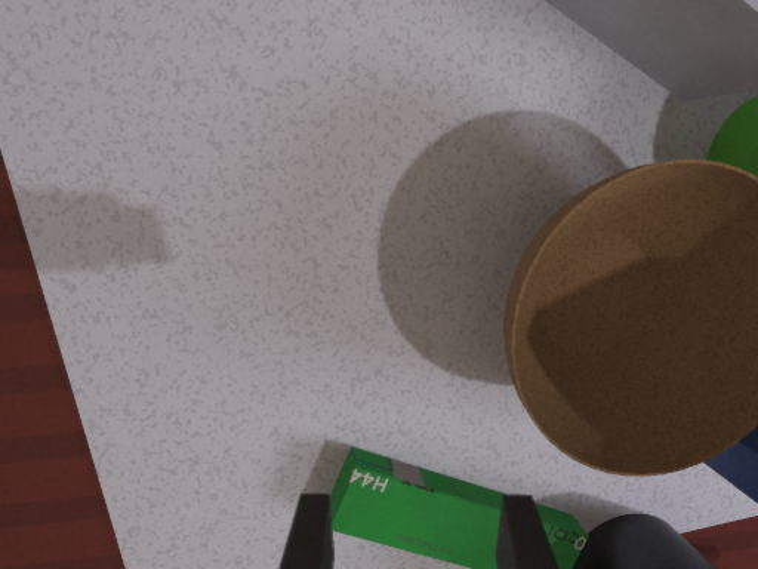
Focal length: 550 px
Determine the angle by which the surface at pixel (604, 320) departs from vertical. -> Around 90 deg.
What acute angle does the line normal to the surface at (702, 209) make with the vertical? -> Around 58 deg.
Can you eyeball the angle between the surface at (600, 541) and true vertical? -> Around 2 deg.
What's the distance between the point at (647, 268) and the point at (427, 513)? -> Around 6in.
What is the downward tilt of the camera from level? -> Around 75 deg.
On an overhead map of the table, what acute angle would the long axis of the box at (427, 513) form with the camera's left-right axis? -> Around 23 deg.
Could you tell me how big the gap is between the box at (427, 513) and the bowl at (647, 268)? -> Around 2in.
